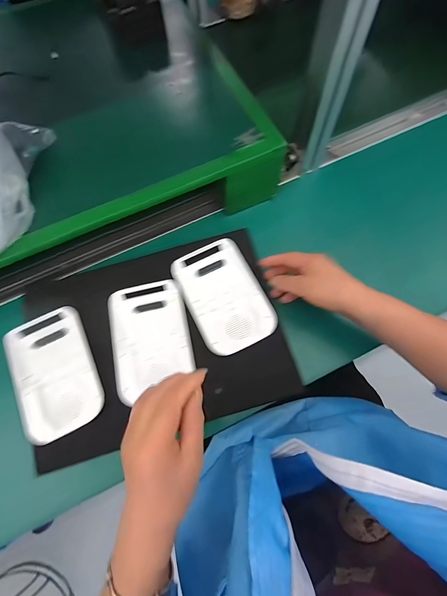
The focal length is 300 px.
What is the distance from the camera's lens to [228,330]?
40.3 centimetres

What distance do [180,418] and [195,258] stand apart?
0.244 metres

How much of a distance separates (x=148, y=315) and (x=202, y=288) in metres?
0.086

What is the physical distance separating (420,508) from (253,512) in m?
0.113

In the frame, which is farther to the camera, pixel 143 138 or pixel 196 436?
pixel 143 138

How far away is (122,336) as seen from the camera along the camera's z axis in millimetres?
403

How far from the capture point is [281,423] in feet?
1.457

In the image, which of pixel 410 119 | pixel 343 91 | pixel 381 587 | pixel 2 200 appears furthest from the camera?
pixel 410 119

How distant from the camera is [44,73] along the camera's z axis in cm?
45.8

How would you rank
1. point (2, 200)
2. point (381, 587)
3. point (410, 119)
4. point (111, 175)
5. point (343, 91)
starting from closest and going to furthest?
1. point (381, 587)
2. point (2, 200)
3. point (343, 91)
4. point (111, 175)
5. point (410, 119)

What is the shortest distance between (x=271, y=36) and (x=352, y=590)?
3.231 ft

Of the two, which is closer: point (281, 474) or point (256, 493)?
point (256, 493)

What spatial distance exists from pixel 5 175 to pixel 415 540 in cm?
47.5

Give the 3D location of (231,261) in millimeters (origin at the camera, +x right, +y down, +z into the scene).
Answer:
(12, -53, 441)

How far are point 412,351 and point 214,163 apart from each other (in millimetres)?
336

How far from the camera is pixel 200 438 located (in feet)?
0.879

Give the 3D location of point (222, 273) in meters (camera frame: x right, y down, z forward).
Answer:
(-0.001, -0.036, 0.440)

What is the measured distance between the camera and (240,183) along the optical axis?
1.416 ft

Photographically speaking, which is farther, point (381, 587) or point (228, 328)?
point (228, 328)

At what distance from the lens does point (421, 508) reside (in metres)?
0.167

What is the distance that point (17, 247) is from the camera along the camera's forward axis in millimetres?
358

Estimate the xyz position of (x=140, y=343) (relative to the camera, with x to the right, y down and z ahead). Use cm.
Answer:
(-11.2, 6.2, 40.5)

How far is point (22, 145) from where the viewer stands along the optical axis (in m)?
0.383
